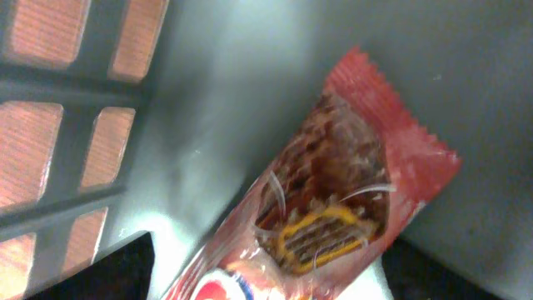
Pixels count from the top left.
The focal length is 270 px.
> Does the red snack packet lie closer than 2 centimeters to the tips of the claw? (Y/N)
N
